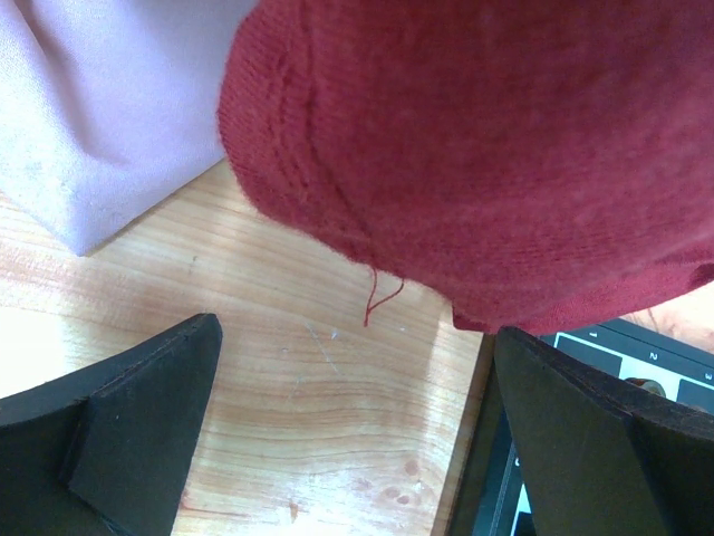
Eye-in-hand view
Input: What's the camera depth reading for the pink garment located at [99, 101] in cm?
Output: Looks like 13.5 cm.
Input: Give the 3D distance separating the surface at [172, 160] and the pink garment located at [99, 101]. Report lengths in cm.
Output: It comes to 2.6 cm.
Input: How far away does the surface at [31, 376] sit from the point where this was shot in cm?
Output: I'd estimate 13.7 cm.
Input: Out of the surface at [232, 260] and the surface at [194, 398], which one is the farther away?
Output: The surface at [232, 260], it's more distant.
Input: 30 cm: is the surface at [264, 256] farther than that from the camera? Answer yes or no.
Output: no
